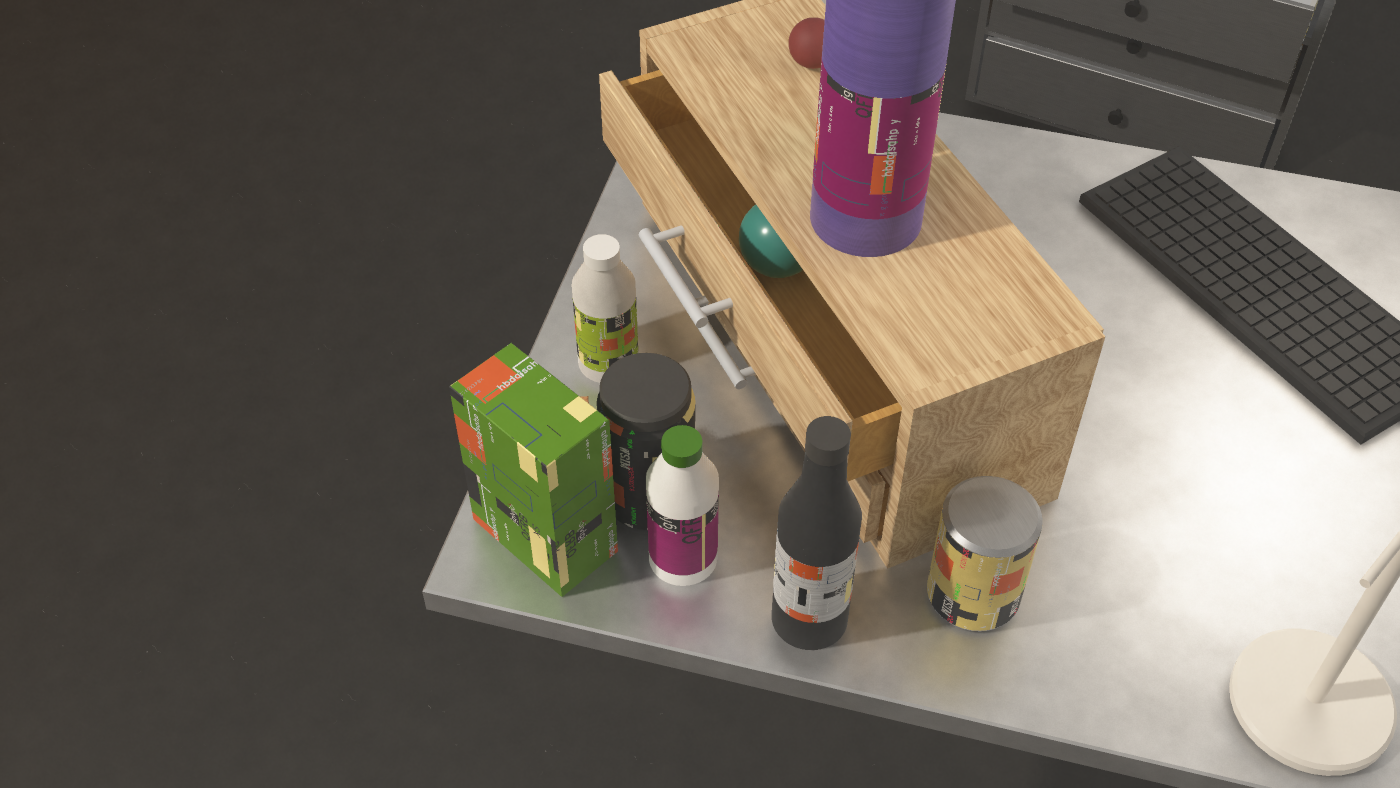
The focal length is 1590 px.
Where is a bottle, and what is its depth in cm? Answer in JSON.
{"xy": [817, 543], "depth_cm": 111.9}
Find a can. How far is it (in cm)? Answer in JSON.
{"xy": [983, 552], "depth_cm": 115.6}
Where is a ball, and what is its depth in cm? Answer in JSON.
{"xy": [807, 42], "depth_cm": 133.3}
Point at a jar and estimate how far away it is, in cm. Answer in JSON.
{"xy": [641, 423], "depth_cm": 119.1}
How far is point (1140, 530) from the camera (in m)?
1.300
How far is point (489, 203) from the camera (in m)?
2.915
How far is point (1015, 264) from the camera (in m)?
1.214
